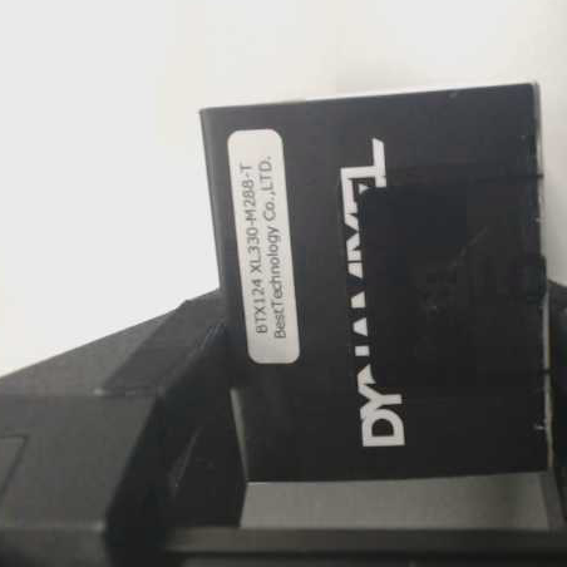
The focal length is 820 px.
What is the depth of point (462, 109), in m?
0.11
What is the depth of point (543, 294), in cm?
11.7
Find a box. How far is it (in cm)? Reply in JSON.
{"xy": [375, 218], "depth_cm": 11.6}
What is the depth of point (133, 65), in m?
0.18
